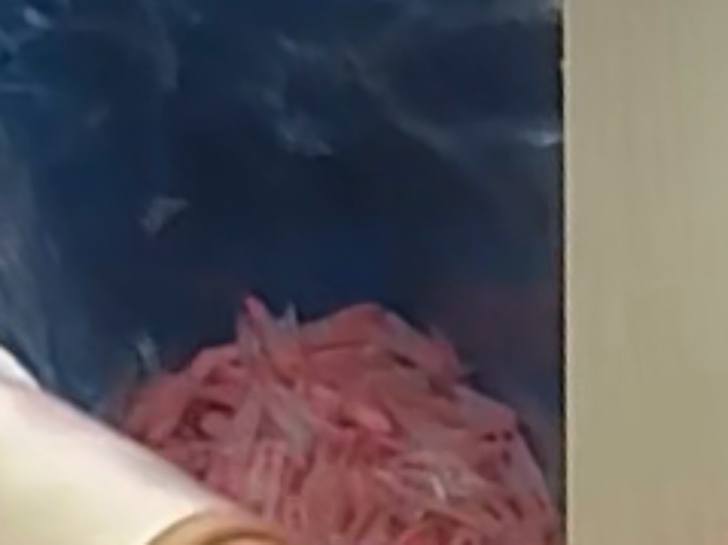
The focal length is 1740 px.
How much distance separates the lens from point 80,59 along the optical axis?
1084mm

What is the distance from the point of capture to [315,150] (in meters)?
1.15

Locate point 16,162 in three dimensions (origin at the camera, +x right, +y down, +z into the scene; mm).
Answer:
(-207, -65, 1081)

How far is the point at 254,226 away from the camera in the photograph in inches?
46.03

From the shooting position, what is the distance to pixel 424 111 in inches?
42.71

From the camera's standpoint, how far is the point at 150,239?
1147mm

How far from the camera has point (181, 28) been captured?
44.52 inches

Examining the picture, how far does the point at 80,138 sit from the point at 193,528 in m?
0.83

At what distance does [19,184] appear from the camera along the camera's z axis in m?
1.09

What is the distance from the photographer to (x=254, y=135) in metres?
1.15

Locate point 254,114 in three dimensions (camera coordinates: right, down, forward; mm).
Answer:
(-69, -101, 1143)

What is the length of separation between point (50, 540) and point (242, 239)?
2.890 feet

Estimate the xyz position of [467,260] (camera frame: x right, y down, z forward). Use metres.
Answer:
(0.066, -0.008, 1.111)

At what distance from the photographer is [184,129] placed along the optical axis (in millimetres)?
1132
